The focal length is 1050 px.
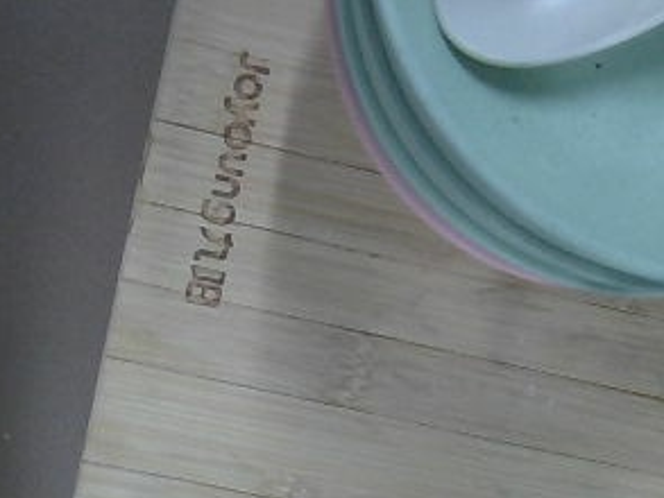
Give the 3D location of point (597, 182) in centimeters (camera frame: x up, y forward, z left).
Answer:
(1.4, 23.9, -5.9)

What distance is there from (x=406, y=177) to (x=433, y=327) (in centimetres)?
8.9

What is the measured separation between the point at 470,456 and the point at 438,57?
0.12 metres

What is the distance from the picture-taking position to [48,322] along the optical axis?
30.2 centimetres

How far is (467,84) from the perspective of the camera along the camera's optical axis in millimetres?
239

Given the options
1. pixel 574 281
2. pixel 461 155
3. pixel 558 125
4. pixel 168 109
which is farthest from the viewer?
pixel 168 109

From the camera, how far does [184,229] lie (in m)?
0.29

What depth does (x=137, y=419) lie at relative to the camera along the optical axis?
0.29 metres

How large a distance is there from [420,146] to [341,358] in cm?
11.0

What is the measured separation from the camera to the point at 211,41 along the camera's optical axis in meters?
0.29

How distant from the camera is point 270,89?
294 millimetres

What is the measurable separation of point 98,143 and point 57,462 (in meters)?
0.10

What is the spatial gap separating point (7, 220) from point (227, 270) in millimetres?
66

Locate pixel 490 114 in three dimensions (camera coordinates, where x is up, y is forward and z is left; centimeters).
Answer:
(3.0, 23.9, -3.5)

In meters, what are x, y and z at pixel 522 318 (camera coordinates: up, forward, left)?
(-0.020, 0.305, -0.055)

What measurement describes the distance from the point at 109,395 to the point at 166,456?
0.078 ft

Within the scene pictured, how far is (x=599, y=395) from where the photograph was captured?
0.31 metres

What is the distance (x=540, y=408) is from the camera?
0.31 metres

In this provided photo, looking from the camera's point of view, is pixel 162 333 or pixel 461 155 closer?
pixel 461 155

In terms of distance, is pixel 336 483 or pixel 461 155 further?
pixel 336 483

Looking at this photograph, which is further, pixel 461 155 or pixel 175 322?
pixel 175 322

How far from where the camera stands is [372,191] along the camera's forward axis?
0.30 m

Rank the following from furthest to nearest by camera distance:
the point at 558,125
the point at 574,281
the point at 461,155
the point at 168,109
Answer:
the point at 168,109
the point at 558,125
the point at 574,281
the point at 461,155
